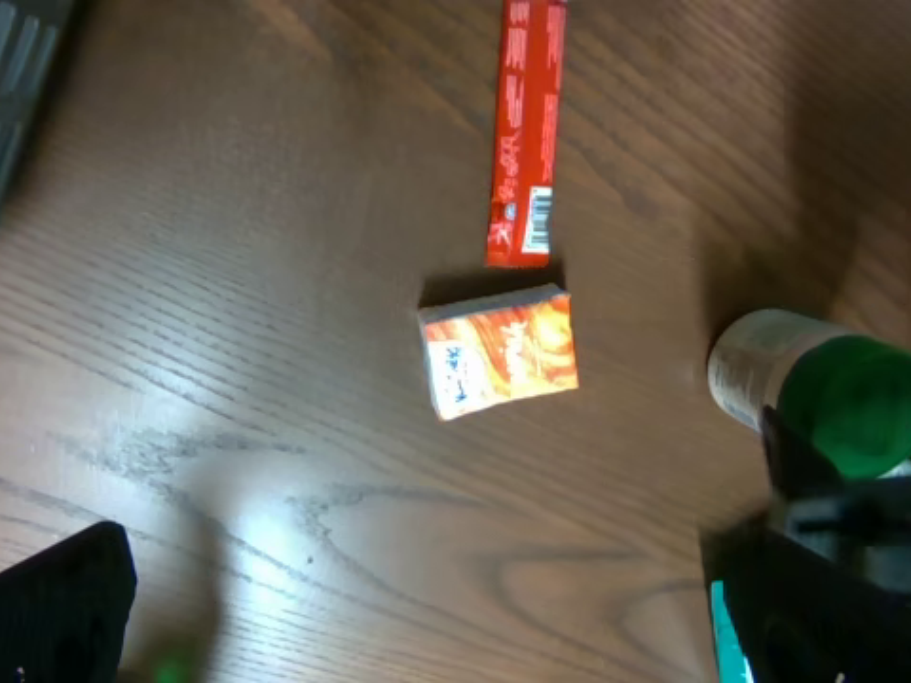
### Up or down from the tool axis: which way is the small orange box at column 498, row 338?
Down.

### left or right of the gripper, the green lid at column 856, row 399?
Right.

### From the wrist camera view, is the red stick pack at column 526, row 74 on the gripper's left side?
No.

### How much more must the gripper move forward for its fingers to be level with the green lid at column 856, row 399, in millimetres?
167 millimetres.

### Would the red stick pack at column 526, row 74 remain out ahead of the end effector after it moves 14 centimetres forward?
Yes.

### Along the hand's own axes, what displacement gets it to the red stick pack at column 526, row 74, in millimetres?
Right: 48 millimetres, then up: 58 millimetres, then forward: 241 millimetres.

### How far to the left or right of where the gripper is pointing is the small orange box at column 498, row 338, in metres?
Right: 0.036 metres.

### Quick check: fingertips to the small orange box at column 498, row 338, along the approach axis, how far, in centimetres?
19.5 centimetres.

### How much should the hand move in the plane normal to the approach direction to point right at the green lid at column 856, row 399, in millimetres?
Right: 196 millimetres, then down: 73 millimetres.

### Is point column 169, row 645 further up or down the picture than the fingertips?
Down.

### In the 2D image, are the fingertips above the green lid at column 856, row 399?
No.

